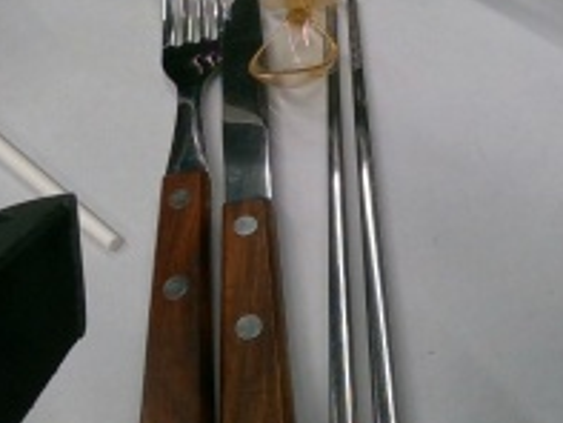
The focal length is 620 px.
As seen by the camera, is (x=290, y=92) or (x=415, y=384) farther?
(x=290, y=92)

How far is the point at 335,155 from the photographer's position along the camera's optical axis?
0.563ft

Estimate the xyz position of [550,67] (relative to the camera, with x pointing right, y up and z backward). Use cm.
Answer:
(8.0, 4.3, -17.8)

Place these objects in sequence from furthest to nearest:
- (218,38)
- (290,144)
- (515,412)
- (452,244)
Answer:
(218,38) > (290,144) > (452,244) > (515,412)

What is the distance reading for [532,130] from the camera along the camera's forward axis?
0.543 ft

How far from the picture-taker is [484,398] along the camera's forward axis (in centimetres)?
12.9

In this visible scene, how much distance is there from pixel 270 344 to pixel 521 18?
13.4 cm

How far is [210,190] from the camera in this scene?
0.168 m

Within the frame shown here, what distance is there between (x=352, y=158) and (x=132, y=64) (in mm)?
91

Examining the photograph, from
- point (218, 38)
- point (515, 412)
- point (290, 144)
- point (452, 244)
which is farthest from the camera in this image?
point (218, 38)

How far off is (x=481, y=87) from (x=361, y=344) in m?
0.087

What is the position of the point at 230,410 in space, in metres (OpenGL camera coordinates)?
(-0.010, -0.039, -0.127)

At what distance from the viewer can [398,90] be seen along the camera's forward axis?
7.25 inches

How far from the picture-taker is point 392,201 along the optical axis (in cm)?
16.1

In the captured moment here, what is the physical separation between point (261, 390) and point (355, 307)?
1.23 inches

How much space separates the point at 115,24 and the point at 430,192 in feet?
0.458

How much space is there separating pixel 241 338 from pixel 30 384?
0.065 meters

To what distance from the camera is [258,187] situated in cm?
16.3

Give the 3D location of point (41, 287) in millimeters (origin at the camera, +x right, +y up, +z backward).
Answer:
(-28, -9, -75)

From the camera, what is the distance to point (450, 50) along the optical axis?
0.190 metres

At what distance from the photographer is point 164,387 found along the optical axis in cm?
13.3

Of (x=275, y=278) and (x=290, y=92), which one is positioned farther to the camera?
(x=290, y=92)

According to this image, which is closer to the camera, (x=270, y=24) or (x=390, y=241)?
(x=390, y=241)
